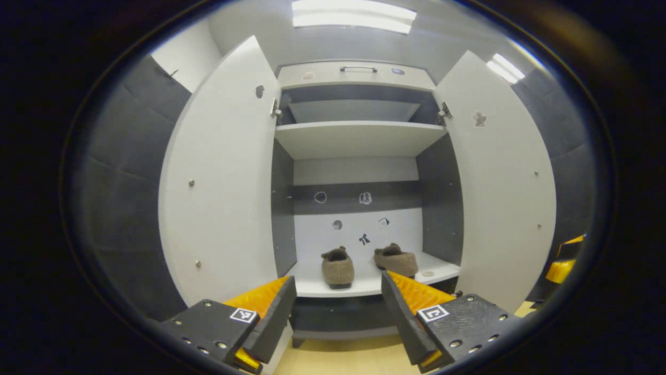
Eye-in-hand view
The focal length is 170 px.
Q1. Work out how far the surface at (396, 134) is from the camera's viewpoint.
(a) 758 mm (b) 1247 mm (c) 2050 mm (d) 461 mm
A1. (d) 461 mm

Q2. distance from the surface at (253, 72) to the shoe cabinet at (357, 75)?
(a) 173 mm (b) 322 mm
A2. (b) 322 mm

Q3. How far off is the shoe cabinet at (357, 75) from whoever took this picture?
(a) 268 mm (b) 650 mm (c) 418 mm
A3. (c) 418 mm

Q4. the depth at the surface at (476, 164)?
(a) 63 mm (b) 628 mm (c) 136 mm (d) 292 mm
A4. (d) 292 mm

Q5. Please tell me the depth of the surface at (419, 214) as seen from the camera.
(a) 156 mm (b) 618 mm (c) 311 mm
A5. (b) 618 mm

Q6. Note to self: check how much farther the surface at (346, 302) is from the camera than the surface at (253, 72).
(a) 264 mm (b) 135 mm
A6. (a) 264 mm

